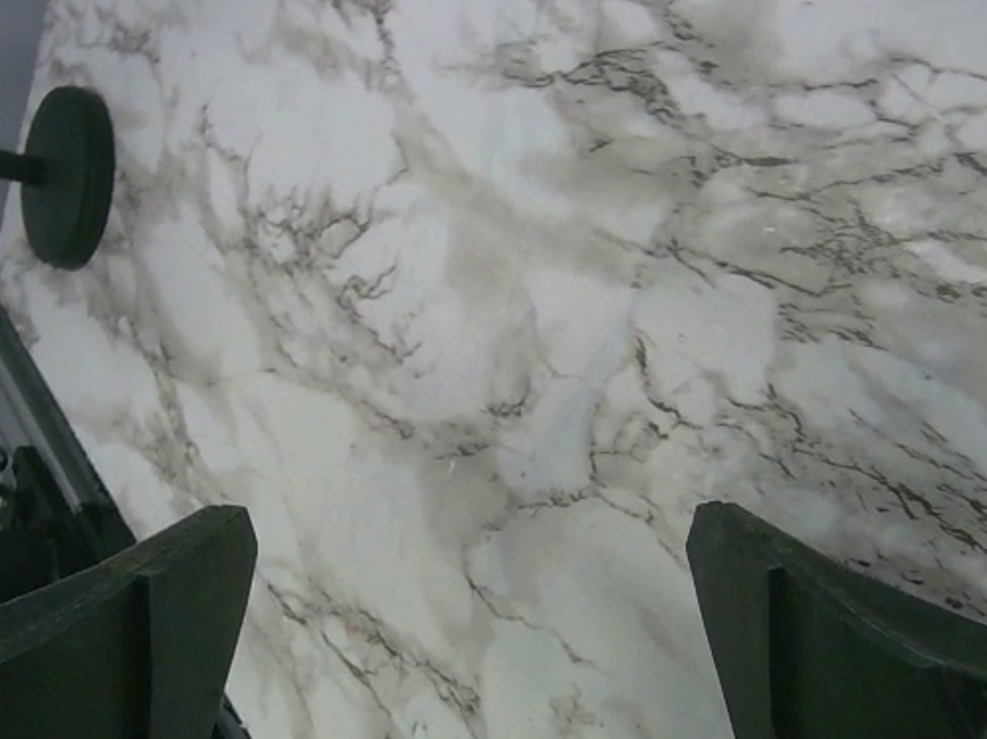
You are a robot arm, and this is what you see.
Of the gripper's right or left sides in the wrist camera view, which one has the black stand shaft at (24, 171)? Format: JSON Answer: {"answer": "left"}
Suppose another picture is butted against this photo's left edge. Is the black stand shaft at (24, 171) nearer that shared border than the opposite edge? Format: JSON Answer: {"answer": "yes"}
